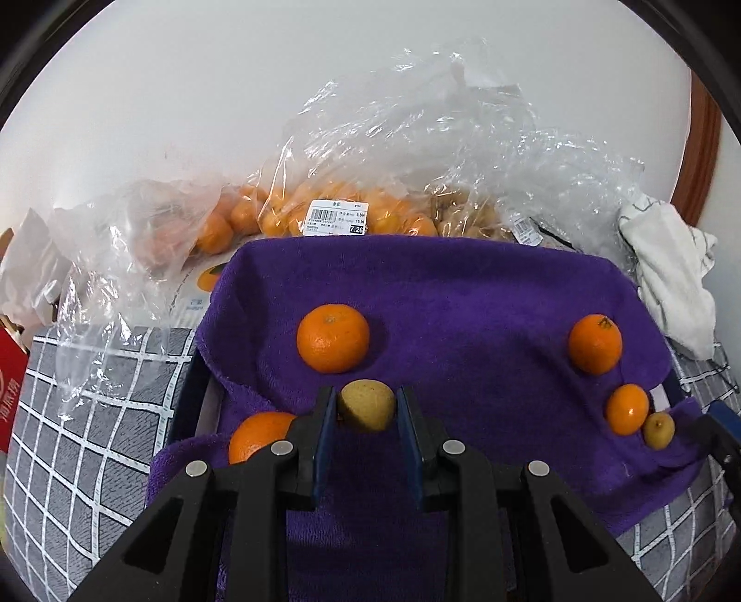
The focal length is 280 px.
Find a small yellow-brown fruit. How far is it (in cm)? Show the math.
Location: (366, 411)
Edges: (356, 425), (379, 381)
Apparent span = √((379 − 356)² + (425 − 381)²) = 50 px
Physical span ≈ 2.2 cm
Distance = focal length × physical span ÷ apparent span = 280 × 2.2 ÷ 50 = 12.3 cm
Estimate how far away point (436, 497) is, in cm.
6.3
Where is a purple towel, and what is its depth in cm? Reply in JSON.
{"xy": [463, 314], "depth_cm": 19.0}
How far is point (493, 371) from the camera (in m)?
0.158
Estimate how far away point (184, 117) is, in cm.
22.6
